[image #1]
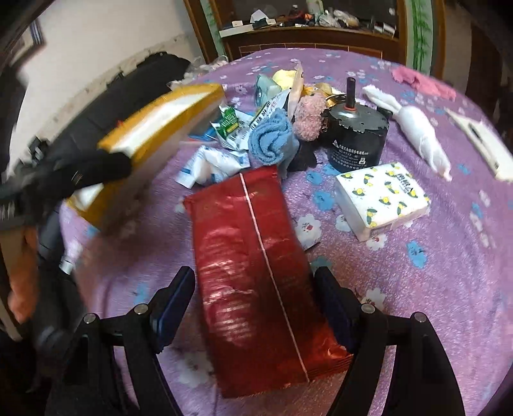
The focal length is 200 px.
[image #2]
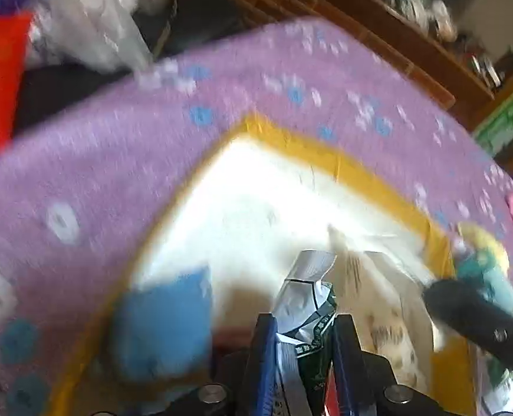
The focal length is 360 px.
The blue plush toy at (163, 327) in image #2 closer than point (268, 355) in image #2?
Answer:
No.
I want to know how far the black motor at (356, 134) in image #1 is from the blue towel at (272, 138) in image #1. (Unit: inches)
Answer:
Approx. 2.6in.
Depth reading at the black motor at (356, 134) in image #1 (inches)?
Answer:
Approx. 5.1in.
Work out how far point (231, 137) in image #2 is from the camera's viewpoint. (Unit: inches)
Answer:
Approx. 9.2in.
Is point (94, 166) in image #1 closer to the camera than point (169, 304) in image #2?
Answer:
Yes.
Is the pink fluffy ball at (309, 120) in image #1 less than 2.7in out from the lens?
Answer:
No.
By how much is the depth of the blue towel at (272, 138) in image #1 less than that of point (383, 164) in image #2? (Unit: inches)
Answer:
9.5in.
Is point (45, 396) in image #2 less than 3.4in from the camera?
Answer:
No.
